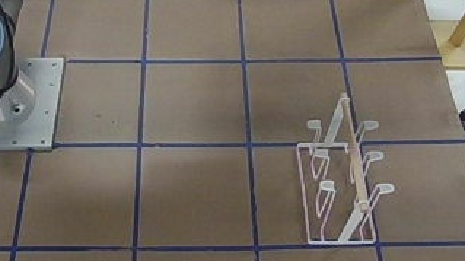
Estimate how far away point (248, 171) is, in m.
1.15
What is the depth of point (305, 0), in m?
1.40
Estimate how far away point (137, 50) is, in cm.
131.3
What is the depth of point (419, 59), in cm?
129.7
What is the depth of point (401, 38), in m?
1.33
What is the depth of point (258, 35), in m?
1.34
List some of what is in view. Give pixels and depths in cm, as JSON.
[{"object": "white wire cup rack", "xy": [338, 199], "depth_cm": 111.0}]
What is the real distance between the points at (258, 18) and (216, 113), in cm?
31.3
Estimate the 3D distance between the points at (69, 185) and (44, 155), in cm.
9.8
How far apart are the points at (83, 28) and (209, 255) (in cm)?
67.2
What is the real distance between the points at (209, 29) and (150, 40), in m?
0.15
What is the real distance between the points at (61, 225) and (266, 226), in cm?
41.2
